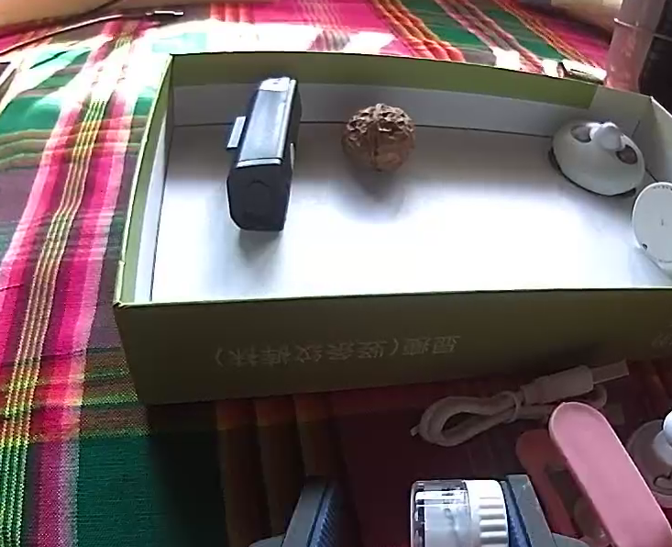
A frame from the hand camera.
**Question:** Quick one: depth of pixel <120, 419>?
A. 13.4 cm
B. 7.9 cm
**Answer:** A

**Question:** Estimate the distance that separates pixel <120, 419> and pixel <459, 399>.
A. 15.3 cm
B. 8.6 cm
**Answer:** B

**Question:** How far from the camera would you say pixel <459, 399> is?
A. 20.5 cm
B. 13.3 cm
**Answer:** B

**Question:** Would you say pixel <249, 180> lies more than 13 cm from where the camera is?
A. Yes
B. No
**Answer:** A

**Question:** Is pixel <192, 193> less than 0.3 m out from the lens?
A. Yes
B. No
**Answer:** A

